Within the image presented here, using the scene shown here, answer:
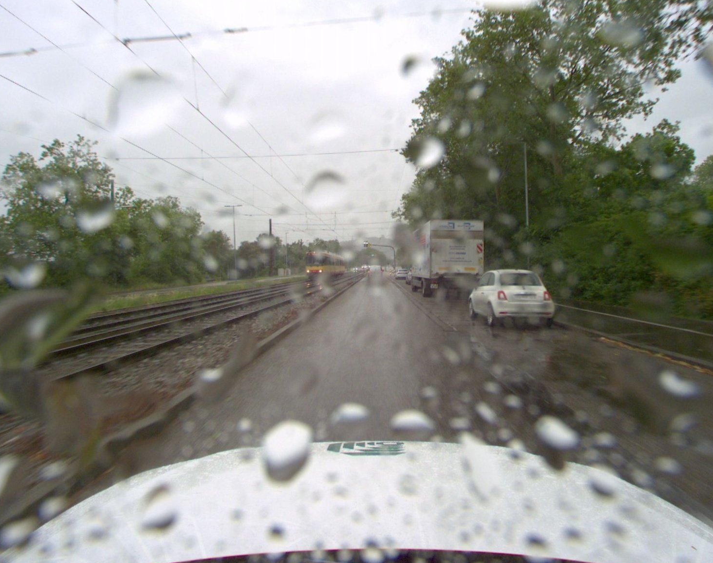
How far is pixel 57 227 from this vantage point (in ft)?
127

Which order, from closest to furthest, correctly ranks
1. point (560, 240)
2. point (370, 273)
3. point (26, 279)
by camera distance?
point (560, 240) → point (26, 279) → point (370, 273)

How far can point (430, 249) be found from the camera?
72.6 feet

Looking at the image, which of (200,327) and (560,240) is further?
(560,240)

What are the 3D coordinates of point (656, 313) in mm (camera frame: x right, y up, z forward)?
(8487, -893, 13310)

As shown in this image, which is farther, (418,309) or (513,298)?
(418,309)

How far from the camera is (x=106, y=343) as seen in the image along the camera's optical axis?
952 cm

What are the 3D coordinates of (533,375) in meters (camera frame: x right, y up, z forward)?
(4.44, -2.30, 11.85)

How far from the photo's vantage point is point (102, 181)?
41.9m

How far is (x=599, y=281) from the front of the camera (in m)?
17.0

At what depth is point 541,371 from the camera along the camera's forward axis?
11685 mm

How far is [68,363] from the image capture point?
25.7 ft

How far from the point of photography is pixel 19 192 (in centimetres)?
3765

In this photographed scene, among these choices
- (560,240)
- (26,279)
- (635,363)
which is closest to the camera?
(635,363)

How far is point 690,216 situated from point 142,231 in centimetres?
5466

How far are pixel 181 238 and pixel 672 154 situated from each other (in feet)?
190

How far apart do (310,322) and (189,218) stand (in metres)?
56.2

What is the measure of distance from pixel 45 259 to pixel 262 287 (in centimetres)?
1798

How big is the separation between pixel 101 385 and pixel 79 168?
43091mm

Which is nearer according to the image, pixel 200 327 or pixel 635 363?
pixel 635 363

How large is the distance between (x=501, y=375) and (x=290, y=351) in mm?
6215

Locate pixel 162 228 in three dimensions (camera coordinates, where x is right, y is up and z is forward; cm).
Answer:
(-2252, 619, 5461)

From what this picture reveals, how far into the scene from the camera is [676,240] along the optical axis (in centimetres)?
1409
